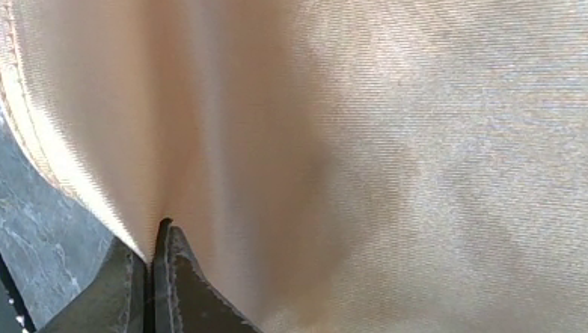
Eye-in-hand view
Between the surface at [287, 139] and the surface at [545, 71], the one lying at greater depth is the surface at [287, 139].
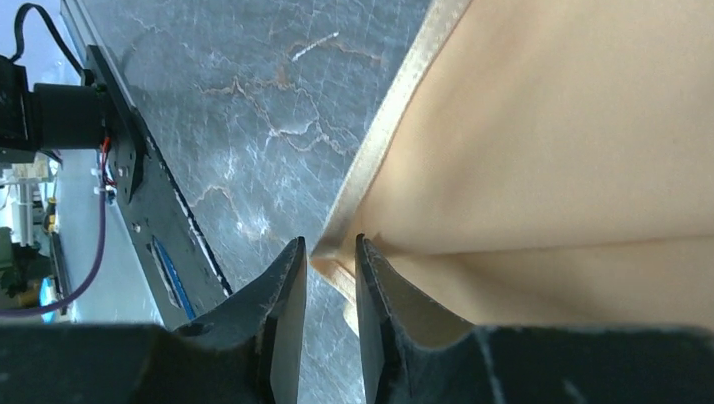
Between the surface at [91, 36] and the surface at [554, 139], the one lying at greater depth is the surface at [91, 36].
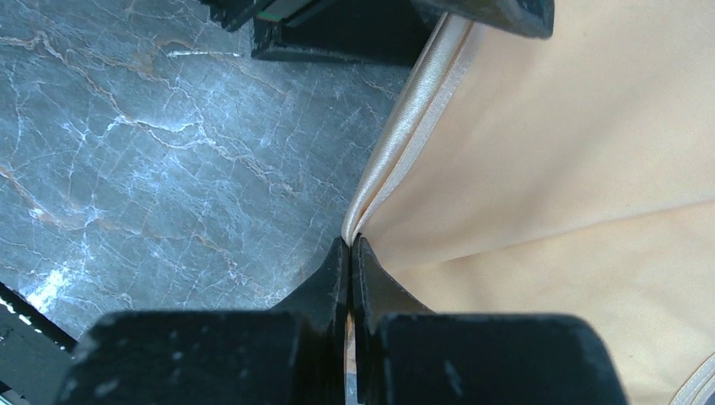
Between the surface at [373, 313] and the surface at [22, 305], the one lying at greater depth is the surface at [22, 305].
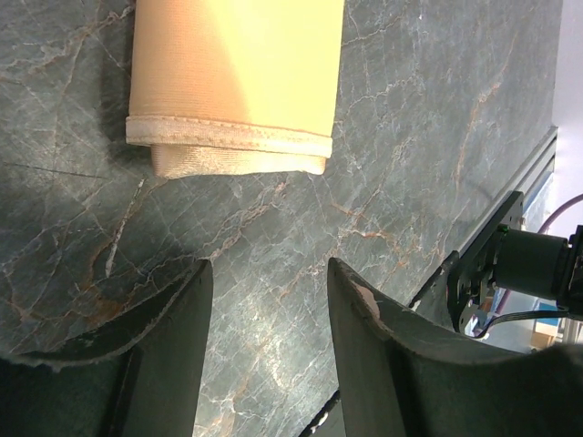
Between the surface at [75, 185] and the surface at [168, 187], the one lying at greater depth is the surface at [168, 187].
